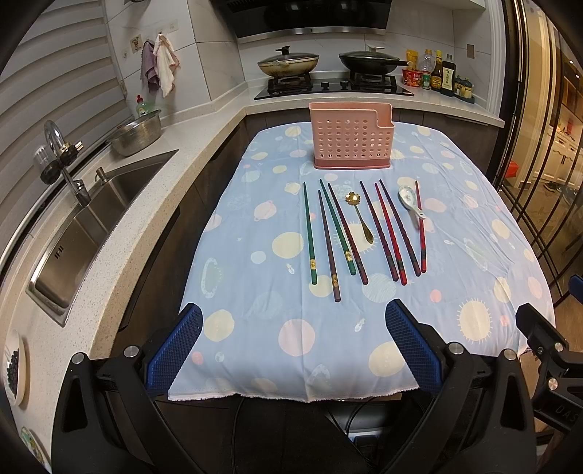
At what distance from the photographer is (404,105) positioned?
2.444 ft

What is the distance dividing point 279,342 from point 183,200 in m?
0.395

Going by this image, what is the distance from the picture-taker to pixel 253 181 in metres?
0.495

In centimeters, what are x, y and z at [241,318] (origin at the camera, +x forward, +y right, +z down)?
(28.0, -6.8, 11.0)

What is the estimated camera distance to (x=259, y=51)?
1.042 meters

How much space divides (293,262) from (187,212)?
0.318 meters

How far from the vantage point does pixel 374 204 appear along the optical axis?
15.75 inches

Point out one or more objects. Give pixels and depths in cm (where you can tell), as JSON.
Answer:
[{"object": "blue dotted cloth", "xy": [254, 298], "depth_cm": 30.0}, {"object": "gold spoon", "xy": [359, 216], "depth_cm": 38.3}, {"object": "pink perforated utensil holder", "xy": [351, 136], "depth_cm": 43.1}, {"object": "sink", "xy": [84, 233]}, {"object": "white ceramic spoon", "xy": [409, 201], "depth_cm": 39.2}]

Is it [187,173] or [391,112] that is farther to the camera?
[187,173]

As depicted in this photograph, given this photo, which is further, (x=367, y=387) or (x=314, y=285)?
(x=314, y=285)

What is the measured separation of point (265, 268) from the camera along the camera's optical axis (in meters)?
0.332

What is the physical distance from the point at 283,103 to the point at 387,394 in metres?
0.970

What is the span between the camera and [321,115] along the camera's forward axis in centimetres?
40.4

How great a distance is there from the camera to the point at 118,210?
2.153ft

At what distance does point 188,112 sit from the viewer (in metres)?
0.836

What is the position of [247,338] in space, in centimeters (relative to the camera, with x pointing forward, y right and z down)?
(26.1, -5.7, 12.9)

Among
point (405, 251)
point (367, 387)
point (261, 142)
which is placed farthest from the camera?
point (261, 142)

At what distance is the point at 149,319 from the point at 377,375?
0.379m
